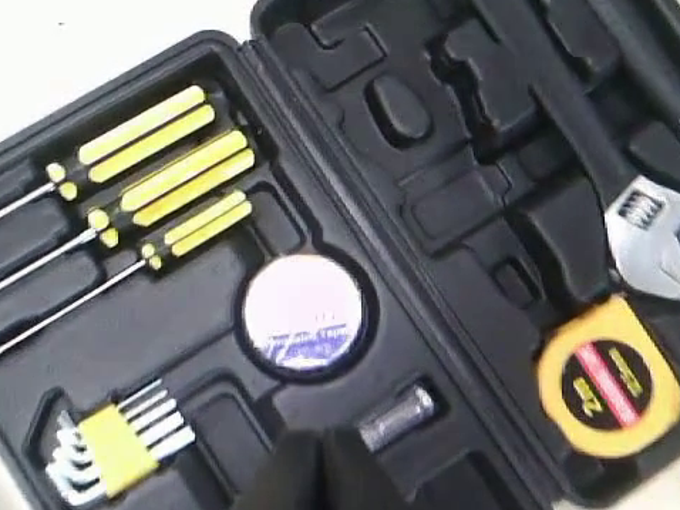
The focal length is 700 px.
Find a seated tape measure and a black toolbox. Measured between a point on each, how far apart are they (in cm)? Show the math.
Seated tape measure: at (611, 391), depth ~ 30.5 cm
Black toolbox: at (411, 163), depth ~ 33.3 cm
Offset in the image plane ~ 13.2 cm
Depth offset = 33.3 - 30.5 = 2.8 cm
Distance = sqrt(offset in the image plane**2 + depth offset**2) = sqrt(13.2**2 + 2.8**2) = 13.5 cm
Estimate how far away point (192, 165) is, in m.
0.314
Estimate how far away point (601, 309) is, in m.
0.313
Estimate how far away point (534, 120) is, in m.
0.329
